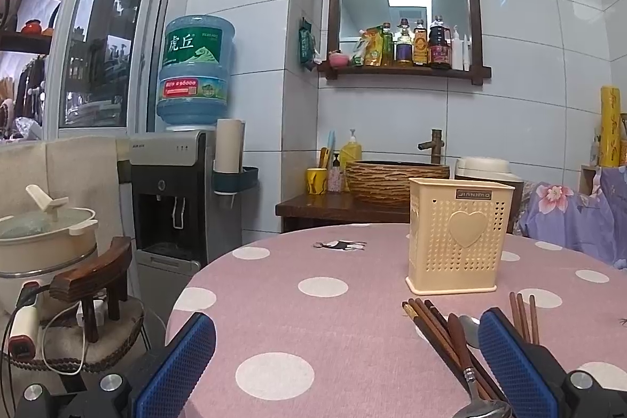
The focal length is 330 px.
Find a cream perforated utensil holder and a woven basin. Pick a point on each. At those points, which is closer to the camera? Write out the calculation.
Cream perforated utensil holder: pixel (459, 219), depth ≈ 41.3 cm
Woven basin: pixel (376, 182), depth ≈ 106.3 cm
Comparison: 41.3 < 106.3
Answer: cream perforated utensil holder
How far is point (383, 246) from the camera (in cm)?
66.2
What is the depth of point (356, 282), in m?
0.482
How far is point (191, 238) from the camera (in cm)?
96.7
